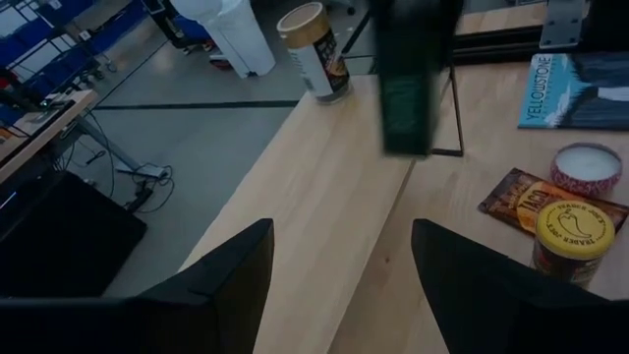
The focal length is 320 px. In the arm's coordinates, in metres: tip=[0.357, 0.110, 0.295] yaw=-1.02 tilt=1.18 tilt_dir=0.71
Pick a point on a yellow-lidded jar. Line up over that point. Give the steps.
Yellow-lidded jar: at (575, 232)
Spot straight below the gripper: below the picture
Error right in the picture ≈ 0.141 m
Error up in the picture ≈ 0.086 m
Picture right, in the arm's axes = (cos(yaw), sin(yaw)) = (cos(-1.02), sin(-1.02)) = (0.523, -0.852)
Picture up, in the arm's axes = (-sin(yaw), cos(yaw)) = (0.852, 0.523)
Move = error right · picture right + error up · picture up = 0.141 · (0.523, -0.852) + 0.086 · (0.852, 0.523) = (0.147, -0.075) m
Target = tip + move = (0.357, 0.110) + (0.147, -0.075) = (0.504, 0.035) m
Length of the move = √(0.147² + (-0.075)²) = 0.165 m
Already lined up (within 0.02 m)? 0.165 ≥ 0.02, so no
